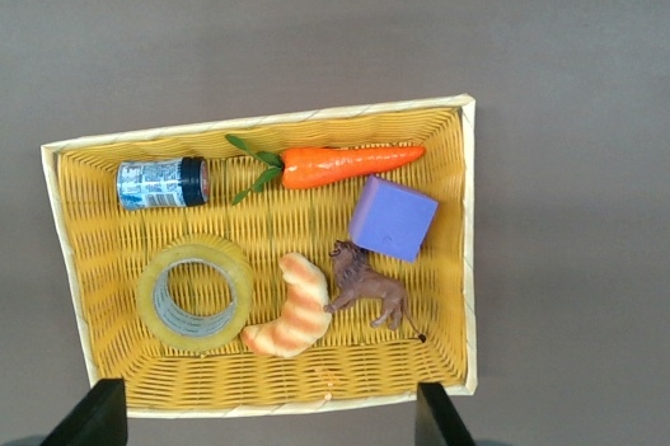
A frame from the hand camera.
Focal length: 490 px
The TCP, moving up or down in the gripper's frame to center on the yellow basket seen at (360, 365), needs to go 141 millimeters down.
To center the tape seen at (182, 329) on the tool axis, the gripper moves 114 millimeters to the left and 96 millimeters down.
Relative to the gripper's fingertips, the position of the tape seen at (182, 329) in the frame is higher.
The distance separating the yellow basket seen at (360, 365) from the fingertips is 377 millimeters.
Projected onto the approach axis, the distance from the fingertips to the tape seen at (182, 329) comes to 326 millimeters.
